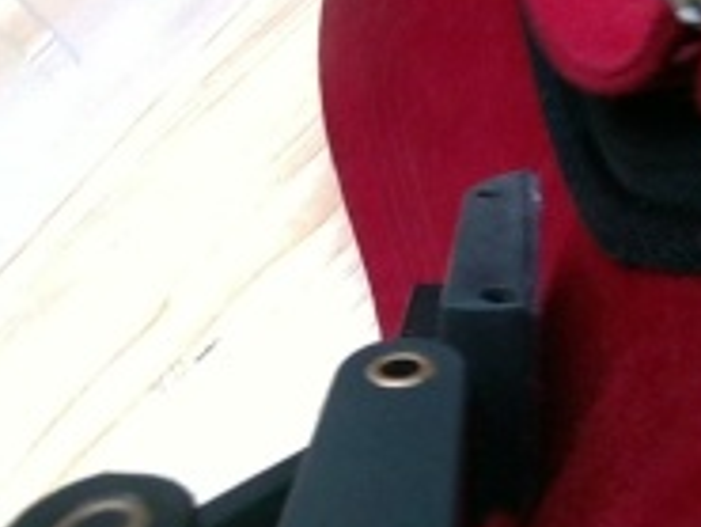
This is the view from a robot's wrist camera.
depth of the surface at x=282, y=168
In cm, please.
24.5 centimetres
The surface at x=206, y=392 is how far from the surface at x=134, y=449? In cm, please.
2.0 centimetres
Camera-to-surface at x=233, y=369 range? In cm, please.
21.4 centimetres
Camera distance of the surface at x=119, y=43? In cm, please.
26.0 centimetres
